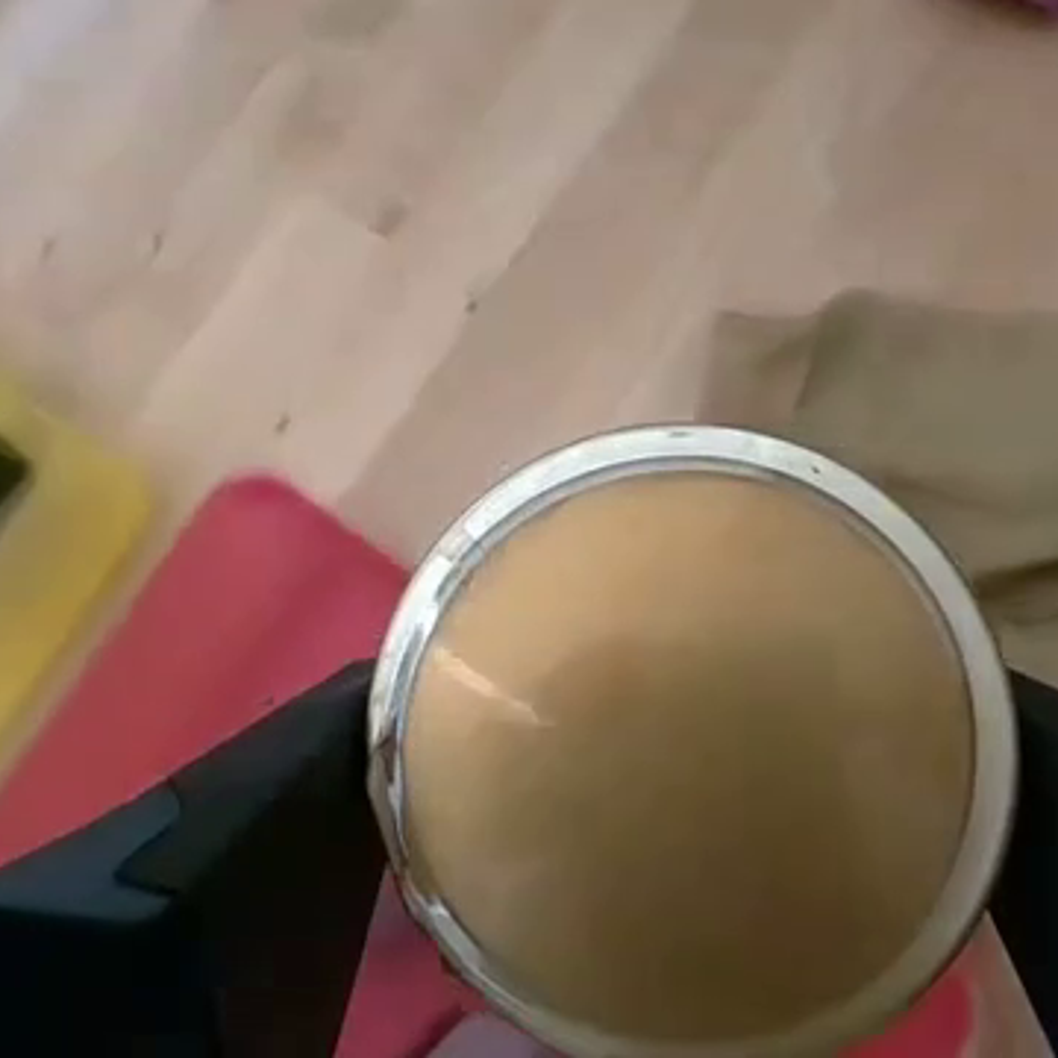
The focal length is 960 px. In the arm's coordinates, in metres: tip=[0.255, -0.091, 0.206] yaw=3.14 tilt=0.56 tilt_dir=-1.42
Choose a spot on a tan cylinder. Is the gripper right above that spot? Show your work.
Tan cylinder: pixel (689, 733)
Where the gripper would land: (651, 704)
Offset right in the picture: about 0.003 m
Offset up in the picture: about -0.003 m
Picture right, in the arm's axes = (cos(yaw), sin(yaw)) = (cos(3.14), sin(3.14)) = (-1.000, 0.002)
Picture up, in the arm's axes = (-sin(yaw), cos(yaw)) = (-0.002, -1.000)
Move = offset right * picture right + offset up * picture up = 0.003 * (-1.000, 0.002) + (-0.003) * (-0.002, -1.000) = (-0.003, 0.003) m
New position = tip + move = (0.255, -0.091) + (-0.003, 0.003) = (0.252, -0.088) m
Length of the move = sqrt((-0.003)^2 + 0.003^2) = 0.004 m
Lined up (within 0.02 m)? 0.004 < 0.02, so yes
